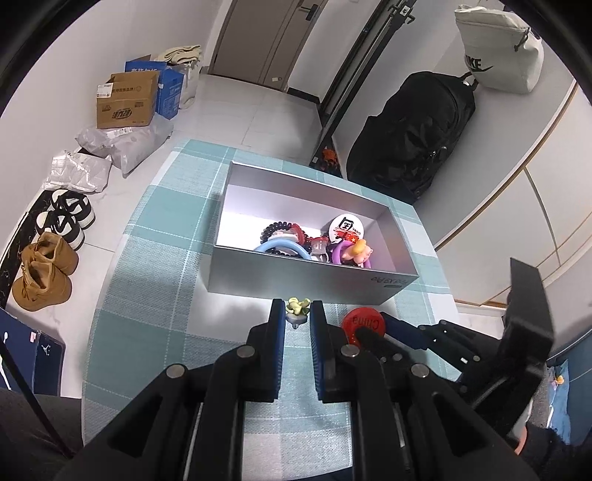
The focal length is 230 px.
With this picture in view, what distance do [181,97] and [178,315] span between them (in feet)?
4.709

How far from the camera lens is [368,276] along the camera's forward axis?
175mm

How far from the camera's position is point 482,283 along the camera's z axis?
2.300 feet

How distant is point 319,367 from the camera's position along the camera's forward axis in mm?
72

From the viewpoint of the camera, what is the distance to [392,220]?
0.775 ft

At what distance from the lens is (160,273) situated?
6.45 inches

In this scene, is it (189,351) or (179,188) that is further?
(179,188)

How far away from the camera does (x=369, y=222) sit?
0.863 feet

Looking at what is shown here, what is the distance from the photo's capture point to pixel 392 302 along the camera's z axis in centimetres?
24.5

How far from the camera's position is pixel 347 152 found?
110.8 centimetres

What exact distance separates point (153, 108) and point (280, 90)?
5.440ft

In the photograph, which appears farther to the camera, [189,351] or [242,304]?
[242,304]

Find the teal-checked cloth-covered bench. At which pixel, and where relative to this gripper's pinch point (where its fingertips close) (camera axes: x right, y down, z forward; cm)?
[155, 259], offset (-11.9, -2.9, 3.8)

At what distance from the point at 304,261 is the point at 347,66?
211.7 cm

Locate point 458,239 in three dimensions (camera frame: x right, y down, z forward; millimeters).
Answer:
(417, -34, 477)

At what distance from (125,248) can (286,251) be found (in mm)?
154

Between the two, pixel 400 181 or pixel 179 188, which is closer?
pixel 179 188

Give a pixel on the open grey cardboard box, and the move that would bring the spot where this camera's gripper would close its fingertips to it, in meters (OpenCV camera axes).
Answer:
(296, 279), offset (0.001, -0.015, 0.038)

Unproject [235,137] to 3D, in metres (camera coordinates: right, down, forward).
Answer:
(-0.324, -0.624, 1.095)

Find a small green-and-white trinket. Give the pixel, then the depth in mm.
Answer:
[297,310], 119 mm
